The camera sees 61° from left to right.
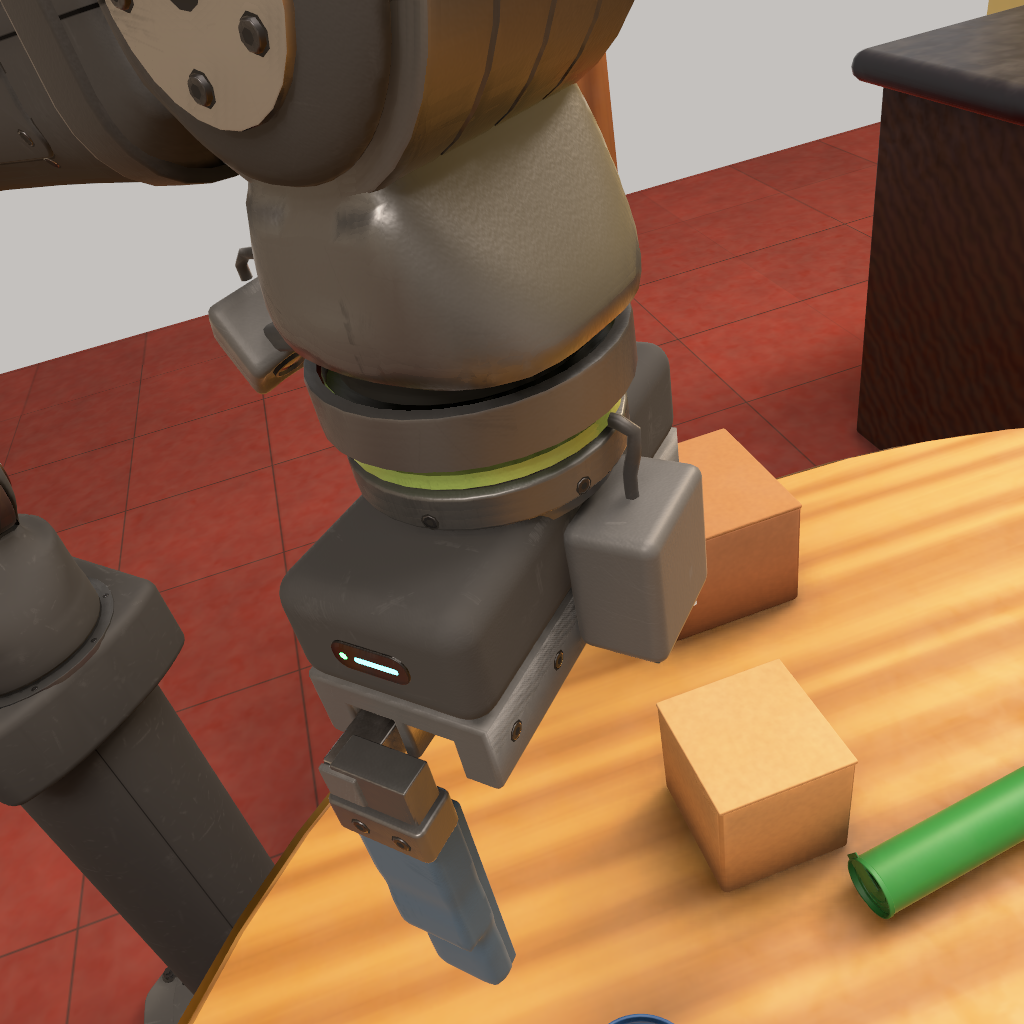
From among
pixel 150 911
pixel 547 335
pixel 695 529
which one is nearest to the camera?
pixel 547 335

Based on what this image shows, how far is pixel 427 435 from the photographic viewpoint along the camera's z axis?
159 millimetres

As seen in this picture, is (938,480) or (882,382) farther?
(882,382)

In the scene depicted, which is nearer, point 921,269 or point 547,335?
point 547,335

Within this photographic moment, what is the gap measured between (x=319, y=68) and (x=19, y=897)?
188.3 cm

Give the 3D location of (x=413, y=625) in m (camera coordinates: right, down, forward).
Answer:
(-0.018, 0.021, 0.162)

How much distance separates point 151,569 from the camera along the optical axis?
91.10 inches

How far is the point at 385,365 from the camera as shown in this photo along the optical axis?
6.05 inches

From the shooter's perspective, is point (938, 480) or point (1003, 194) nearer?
point (938, 480)

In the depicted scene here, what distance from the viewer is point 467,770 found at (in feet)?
0.61

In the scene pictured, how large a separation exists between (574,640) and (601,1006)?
41.6 cm

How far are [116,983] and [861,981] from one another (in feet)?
4.46

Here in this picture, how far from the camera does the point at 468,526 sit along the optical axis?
0.575ft

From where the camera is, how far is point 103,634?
2.629 feet

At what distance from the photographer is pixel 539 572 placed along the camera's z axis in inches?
7.05

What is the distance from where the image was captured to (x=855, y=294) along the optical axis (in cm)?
280.0

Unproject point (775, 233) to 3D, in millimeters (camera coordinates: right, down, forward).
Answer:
(987, -1044, 3272)

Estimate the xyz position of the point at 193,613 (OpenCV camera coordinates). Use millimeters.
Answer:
(-781, 249, 2141)

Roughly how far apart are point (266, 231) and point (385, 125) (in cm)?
3.8

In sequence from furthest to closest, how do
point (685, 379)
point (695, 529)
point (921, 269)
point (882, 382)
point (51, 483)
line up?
point (51, 483)
point (685, 379)
point (882, 382)
point (921, 269)
point (695, 529)

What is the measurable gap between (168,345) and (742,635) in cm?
323.7

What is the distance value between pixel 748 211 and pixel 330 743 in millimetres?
2732

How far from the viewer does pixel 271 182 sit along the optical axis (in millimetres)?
140
